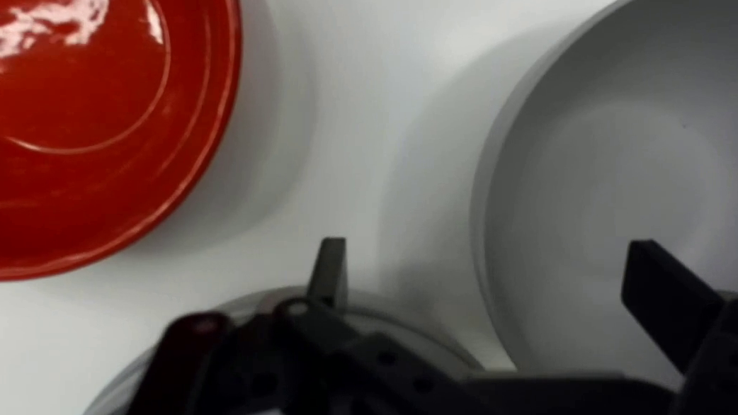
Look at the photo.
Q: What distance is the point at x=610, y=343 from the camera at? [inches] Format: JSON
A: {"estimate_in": 9.5}
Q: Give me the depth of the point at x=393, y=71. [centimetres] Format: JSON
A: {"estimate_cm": 22.2}
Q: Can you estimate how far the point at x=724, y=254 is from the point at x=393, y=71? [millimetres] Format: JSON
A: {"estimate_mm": 179}
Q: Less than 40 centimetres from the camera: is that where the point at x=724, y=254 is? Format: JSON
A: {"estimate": true}
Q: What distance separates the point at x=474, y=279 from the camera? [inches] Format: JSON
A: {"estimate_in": 9.6}
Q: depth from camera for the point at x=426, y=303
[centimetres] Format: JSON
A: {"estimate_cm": 24.5}
